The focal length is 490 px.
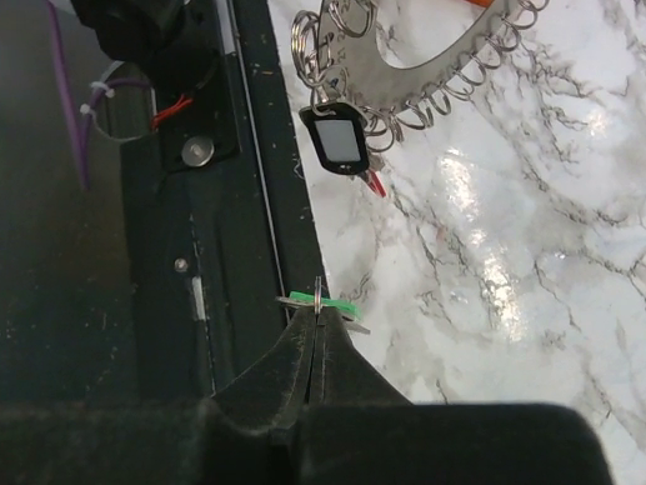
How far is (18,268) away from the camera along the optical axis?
448 millimetres

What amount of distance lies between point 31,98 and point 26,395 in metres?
0.30

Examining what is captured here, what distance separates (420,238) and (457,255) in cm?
3.0

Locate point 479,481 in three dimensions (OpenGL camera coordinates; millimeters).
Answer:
(10, -15, -29)

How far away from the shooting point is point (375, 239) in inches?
14.65

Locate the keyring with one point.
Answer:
[442, 75]

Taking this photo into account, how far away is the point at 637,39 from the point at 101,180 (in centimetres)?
46.3

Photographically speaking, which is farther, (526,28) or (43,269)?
(43,269)

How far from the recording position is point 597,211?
33.6 cm

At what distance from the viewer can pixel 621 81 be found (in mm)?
361

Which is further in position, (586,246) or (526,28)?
(526,28)

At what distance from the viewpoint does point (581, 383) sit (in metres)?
0.30

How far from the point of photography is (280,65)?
450mm

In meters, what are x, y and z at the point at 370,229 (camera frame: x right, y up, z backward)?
(0.037, 0.010, -0.375)

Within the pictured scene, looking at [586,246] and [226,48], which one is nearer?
[586,246]

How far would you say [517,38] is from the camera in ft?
1.18

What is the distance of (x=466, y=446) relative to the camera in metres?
0.03

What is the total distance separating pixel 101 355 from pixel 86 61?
0.996ft
